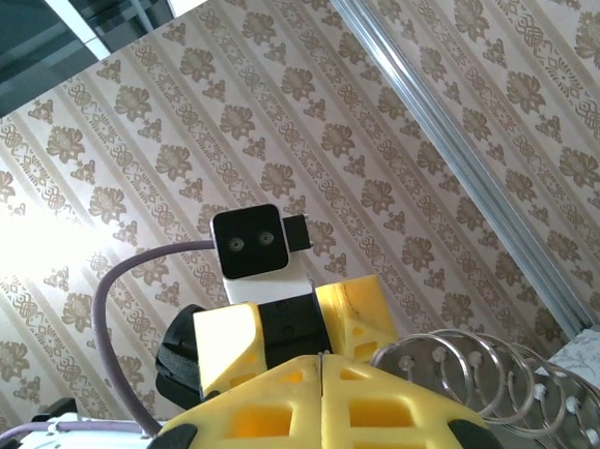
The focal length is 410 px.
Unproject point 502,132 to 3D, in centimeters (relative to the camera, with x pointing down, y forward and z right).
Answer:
(-15.6, 66.8, 34.3)

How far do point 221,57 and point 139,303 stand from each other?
19.28 inches

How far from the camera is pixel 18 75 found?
275.9cm

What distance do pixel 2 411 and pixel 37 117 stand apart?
0.518 m

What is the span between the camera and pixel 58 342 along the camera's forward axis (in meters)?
0.726

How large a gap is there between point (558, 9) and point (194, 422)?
1.900 ft

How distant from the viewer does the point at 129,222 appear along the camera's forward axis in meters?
0.751

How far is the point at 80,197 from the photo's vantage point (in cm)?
74.6

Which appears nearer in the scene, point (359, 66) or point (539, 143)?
point (539, 143)

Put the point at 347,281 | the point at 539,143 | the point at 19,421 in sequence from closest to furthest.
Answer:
1. the point at 347,281
2. the point at 539,143
3. the point at 19,421

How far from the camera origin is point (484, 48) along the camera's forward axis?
588mm

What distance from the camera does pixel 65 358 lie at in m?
0.724

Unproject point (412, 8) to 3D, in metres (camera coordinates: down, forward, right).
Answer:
(-0.368, 0.673, 0.192)

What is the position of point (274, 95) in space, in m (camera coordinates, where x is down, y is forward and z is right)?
(-0.252, 0.790, -0.050)

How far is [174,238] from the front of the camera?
2.477 feet

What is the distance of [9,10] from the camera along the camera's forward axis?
262.6 cm

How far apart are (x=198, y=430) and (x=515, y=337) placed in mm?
866

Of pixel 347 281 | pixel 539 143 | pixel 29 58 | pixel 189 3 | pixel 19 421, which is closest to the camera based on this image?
pixel 347 281

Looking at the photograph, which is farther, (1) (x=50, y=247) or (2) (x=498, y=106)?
(1) (x=50, y=247)

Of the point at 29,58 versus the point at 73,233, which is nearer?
the point at 73,233

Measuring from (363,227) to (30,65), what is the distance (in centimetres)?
298.0

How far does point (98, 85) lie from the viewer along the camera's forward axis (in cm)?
76.0

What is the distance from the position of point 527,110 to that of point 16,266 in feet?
2.922
